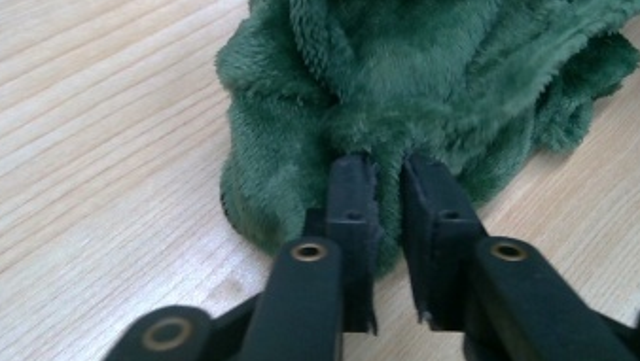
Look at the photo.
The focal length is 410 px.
How far is pixel (x=59, y=220) away from the cloth @ (x=434, y=42)? (in inches) No need to be exact. Answer: 5 inches
what is distance of the cloth @ (x=434, y=42) to the camera
(in inches) No need to be exact. Answer: 5 inches
From where this photo was taken, how far away is pixel (x=105, y=189)? (in inches) No need to be exact. Answer: 6 inches
I want to know how far pixel (x=396, y=55) is from the camera. (in inches) No need to be exact. Answer: 5 inches
